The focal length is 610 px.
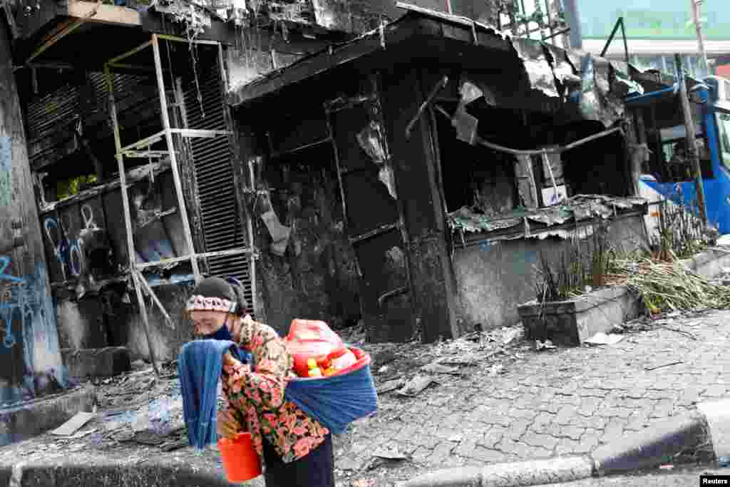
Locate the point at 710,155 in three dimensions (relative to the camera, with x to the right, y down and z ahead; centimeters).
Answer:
(690, -177, 1216)

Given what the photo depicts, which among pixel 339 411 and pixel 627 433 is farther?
pixel 627 433

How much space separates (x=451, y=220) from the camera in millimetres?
6914

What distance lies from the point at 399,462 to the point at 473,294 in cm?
326

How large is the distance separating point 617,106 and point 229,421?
7665mm

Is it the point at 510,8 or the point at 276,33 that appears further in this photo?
the point at 510,8

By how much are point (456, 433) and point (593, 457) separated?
107cm

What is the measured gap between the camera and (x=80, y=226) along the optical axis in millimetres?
10094

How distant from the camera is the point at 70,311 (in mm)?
10703

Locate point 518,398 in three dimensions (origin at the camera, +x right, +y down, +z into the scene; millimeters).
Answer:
(1197, 1205, 4738)

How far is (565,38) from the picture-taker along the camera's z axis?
17.2 m

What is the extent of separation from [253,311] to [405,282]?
2197 mm

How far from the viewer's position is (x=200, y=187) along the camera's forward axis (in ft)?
27.3

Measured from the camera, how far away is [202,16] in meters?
7.73

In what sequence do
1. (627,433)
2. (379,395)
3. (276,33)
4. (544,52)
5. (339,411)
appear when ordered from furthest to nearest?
1. (276,33)
2. (544,52)
3. (379,395)
4. (627,433)
5. (339,411)

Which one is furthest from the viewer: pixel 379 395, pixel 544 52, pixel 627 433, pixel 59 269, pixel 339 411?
pixel 59 269

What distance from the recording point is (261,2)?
28.0 feet

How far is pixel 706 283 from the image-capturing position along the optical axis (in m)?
6.98

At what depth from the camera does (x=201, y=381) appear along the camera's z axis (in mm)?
2529

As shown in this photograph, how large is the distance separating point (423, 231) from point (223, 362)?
462cm

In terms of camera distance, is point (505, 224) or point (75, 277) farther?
point (75, 277)

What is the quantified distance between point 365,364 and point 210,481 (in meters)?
2.30

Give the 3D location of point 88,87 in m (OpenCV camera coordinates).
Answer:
(-4.50, -2.54, 9.91)
